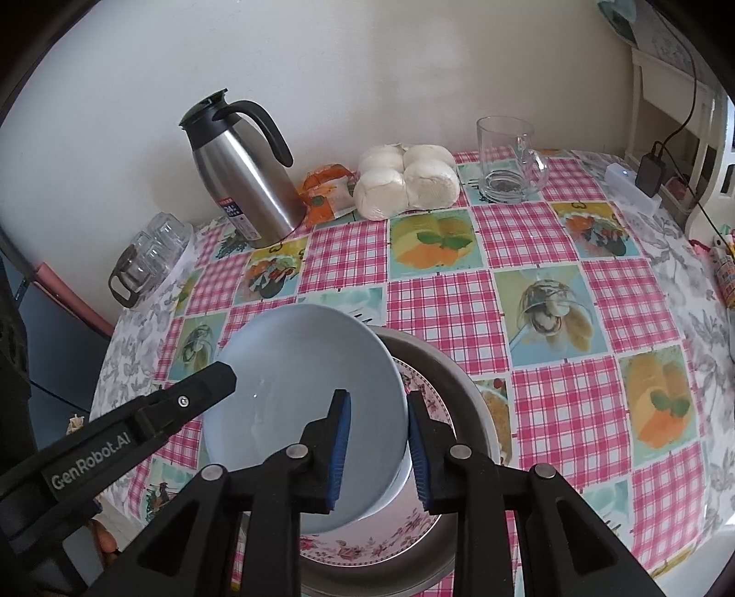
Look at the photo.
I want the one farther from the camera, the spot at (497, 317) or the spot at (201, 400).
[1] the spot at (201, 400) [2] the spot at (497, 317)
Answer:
2
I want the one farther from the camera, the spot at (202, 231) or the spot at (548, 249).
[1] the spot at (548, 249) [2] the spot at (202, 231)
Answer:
2
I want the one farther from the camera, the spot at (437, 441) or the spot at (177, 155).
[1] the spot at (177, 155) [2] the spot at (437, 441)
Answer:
1
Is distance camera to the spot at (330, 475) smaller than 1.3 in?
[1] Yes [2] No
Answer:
2
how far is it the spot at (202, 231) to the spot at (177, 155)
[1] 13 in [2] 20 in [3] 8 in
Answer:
3
